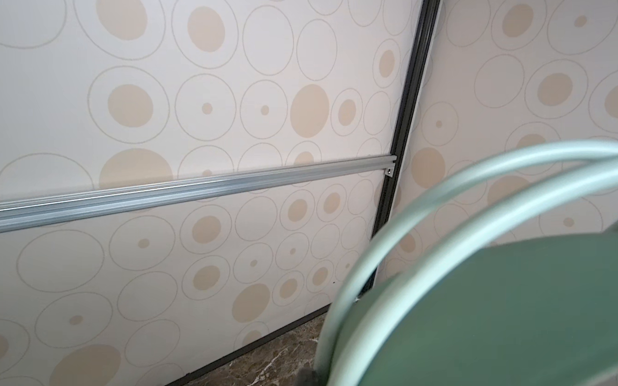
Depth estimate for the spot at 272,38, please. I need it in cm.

Its depth is about 57.7 centimetres.

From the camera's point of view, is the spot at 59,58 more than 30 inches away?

no

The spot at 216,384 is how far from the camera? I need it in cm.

The spot at 216,384 sits about 67.5 centimetres away.

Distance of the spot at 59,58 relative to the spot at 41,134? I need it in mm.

Close to 95 millimetres.

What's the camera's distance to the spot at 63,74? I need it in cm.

42.5 centimetres from the camera.

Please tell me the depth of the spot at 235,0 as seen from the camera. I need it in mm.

Looks like 519 millimetres.

